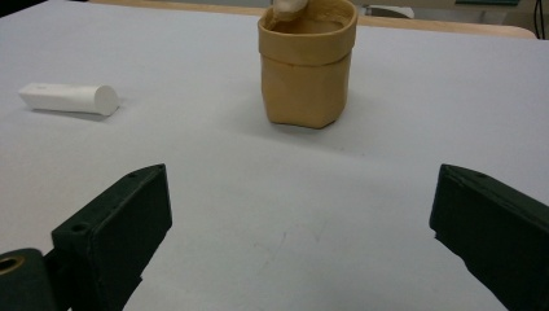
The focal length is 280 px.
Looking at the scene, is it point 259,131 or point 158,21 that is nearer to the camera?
point 259,131

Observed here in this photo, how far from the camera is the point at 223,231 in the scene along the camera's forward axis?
0.16 m

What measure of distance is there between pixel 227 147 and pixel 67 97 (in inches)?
6.10

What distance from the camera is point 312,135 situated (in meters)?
0.22

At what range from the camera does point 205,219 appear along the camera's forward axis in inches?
6.63

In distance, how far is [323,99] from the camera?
19.9cm

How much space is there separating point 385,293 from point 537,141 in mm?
164

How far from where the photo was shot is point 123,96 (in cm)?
27.5

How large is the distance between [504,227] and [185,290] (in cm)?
13.3

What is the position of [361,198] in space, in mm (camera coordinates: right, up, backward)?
(54, -27, -171)

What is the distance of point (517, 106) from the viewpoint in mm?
225

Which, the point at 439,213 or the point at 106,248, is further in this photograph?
the point at 439,213

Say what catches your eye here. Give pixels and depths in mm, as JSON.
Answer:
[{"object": "pouch", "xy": [308, 68], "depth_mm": 181}]

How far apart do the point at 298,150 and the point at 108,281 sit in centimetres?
15.7

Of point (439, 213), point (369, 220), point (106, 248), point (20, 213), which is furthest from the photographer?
point (20, 213)

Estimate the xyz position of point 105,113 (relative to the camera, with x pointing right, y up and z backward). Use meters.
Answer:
(-0.150, 0.037, -0.249)

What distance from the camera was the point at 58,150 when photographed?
0.22 metres

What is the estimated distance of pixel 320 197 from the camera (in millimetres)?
175
